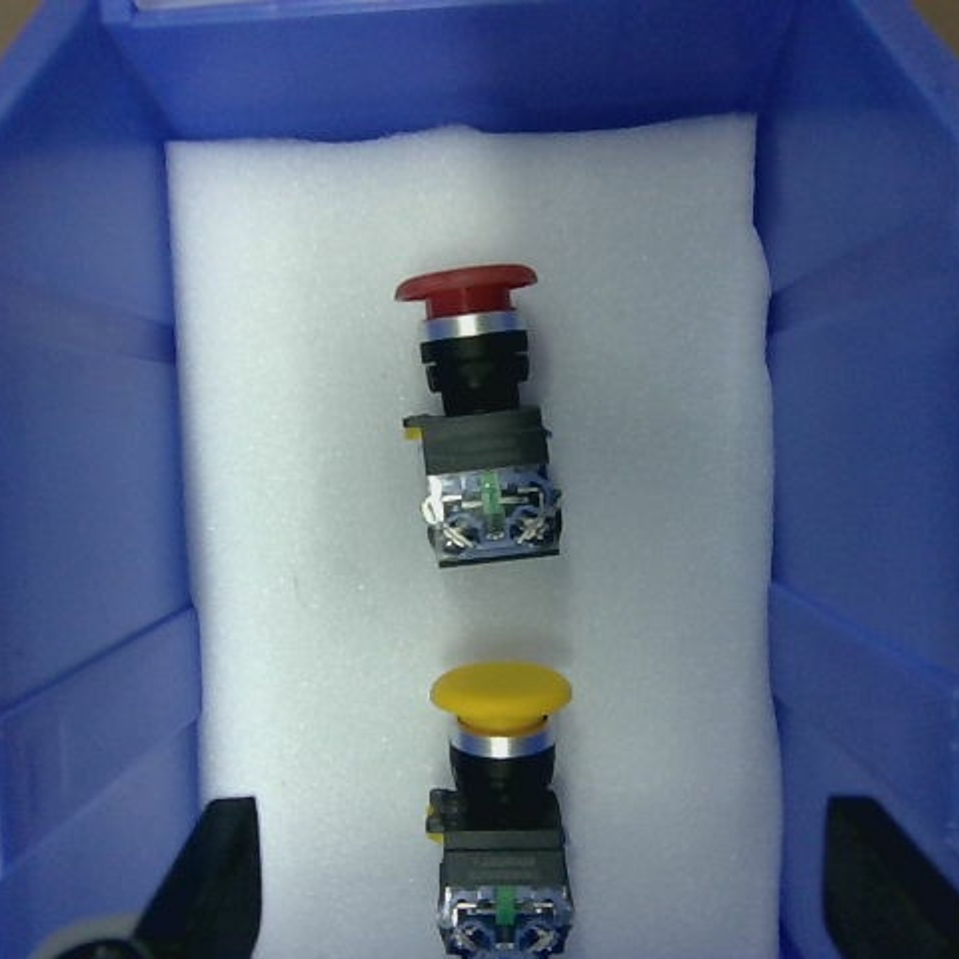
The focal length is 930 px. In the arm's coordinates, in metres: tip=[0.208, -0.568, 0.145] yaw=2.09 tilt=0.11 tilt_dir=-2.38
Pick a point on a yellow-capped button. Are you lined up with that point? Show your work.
Yellow-capped button: pixel (494, 698)
Where the gripper would land: (536, 693)
Offset right in the picture ≈ -0.011 m
Offset up in the picture ≈ -0.002 m
Picture right, in the arm's axes = (cos(yaw), sin(yaw)) = (cos(2.09), sin(2.09)) = (-0.496, 0.868)
Picture up, in the arm's axes = (-sin(yaw), cos(yaw)) = (-0.868, -0.496)
Move = offset right × picture right + offset up × picture up = -0.011 × (-0.496, 0.868) + (-0.002) × (-0.868, -0.496) = (0.007, -0.009) m
Goal = tip + move = (0.208, -0.568) + (0.007, -0.009) = (0.215, -0.577) m
Distance to move = √(0.007² + (-0.009)²) = 0.011 m
Lined up (within 0.02 m)? 0.011 < 0.02, so yes
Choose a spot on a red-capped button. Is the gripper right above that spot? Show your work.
Red-capped button: pixel (458, 290)
Where the gripper would land: (536, 693)
Offset right in the picture ≈ -0.018 m
Offset up in the picture ≈ 0.106 m
Picture right, in the arm's axes = (cos(yaw), sin(yaw)) = (cos(2.09), sin(2.09)) = (-0.496, 0.868)
Picture up, in the arm's axes = (-sin(yaw), cos(yaw)) = (-0.868, -0.496)
Move = offset right × picture right + offset up × picture up = -0.018 × (-0.496, 0.868) + 0.106 × (-0.868, -0.496) = (-0.083, -0.068) m
Goal = tip + move = (0.208, -0.568) + (-0.083, -0.068) = (0.125, -0.636) m
Distance to move = √((-0.083)² + (-0.068)²) = 0.107 m
Lined up (within 0.02 m)? 0.107 ≥ 0.02, so no
